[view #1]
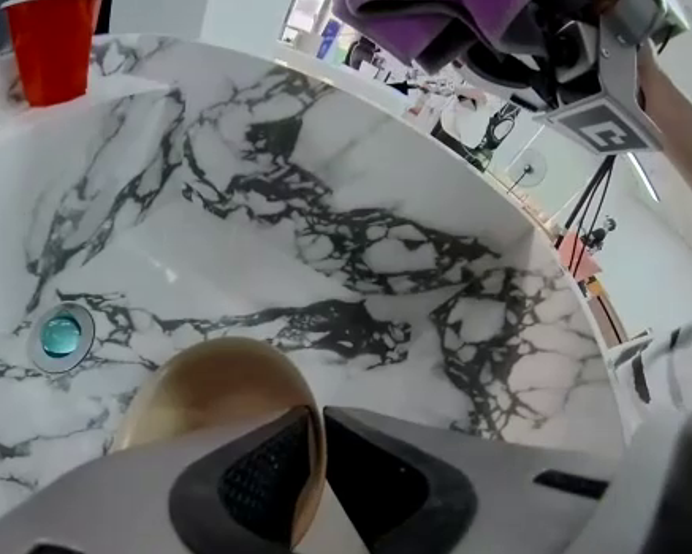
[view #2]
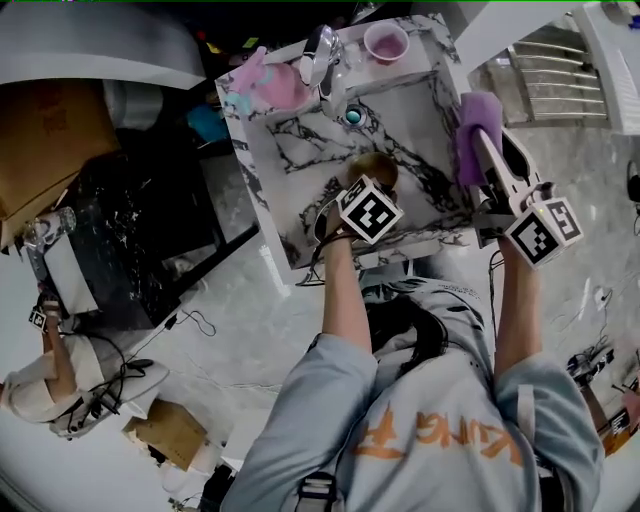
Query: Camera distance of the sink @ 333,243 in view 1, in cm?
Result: around 22.4cm
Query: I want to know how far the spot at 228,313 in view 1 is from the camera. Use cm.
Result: around 18.1cm
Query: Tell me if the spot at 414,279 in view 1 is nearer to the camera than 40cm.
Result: yes
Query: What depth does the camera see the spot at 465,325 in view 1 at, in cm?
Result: around 18.2cm
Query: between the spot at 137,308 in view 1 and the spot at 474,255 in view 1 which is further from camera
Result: the spot at 474,255 in view 1
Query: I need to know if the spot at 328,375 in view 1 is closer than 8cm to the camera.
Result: no
